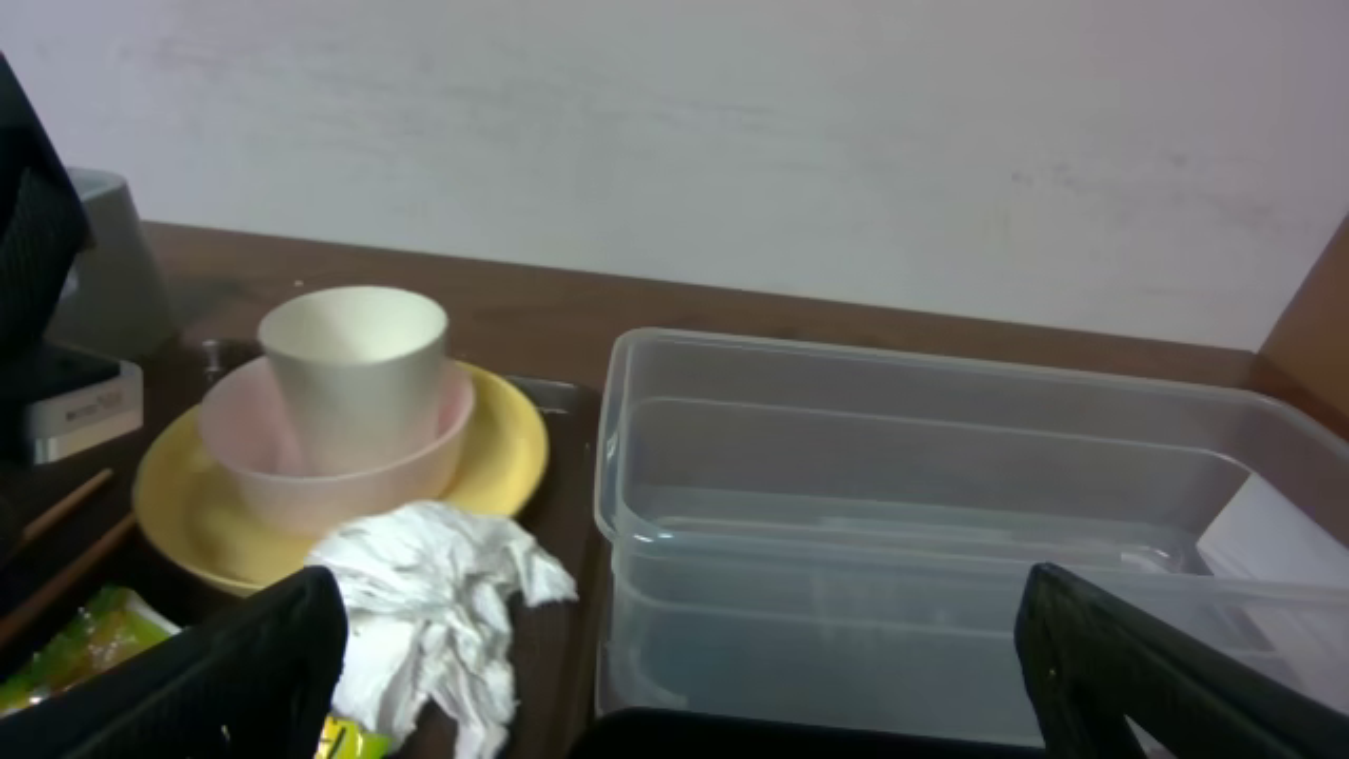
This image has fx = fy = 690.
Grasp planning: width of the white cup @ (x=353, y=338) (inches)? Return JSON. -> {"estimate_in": 2.7}
